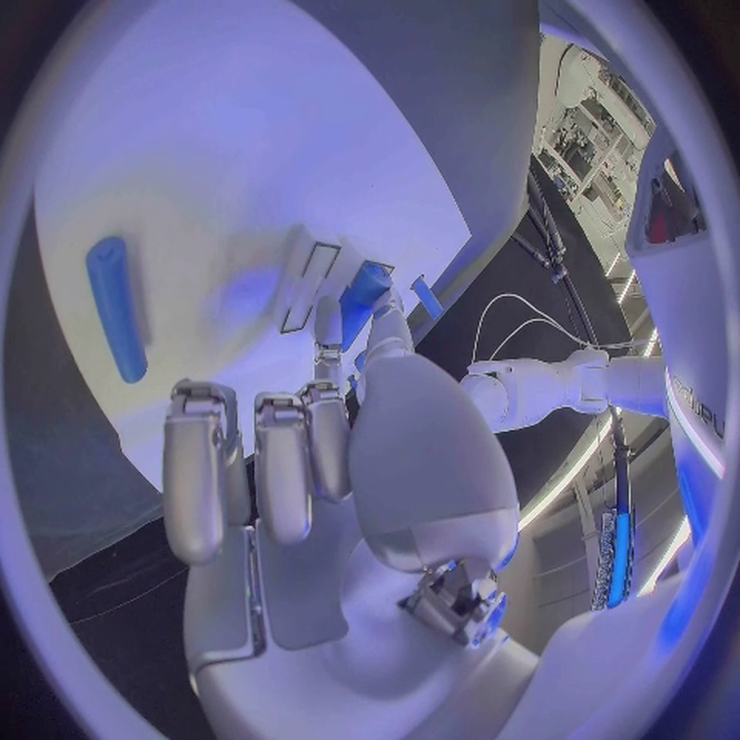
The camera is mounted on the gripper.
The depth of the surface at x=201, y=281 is 7.2 cm.
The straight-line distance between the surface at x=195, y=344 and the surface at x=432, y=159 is 17.4 cm.
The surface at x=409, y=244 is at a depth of 17.2 cm.
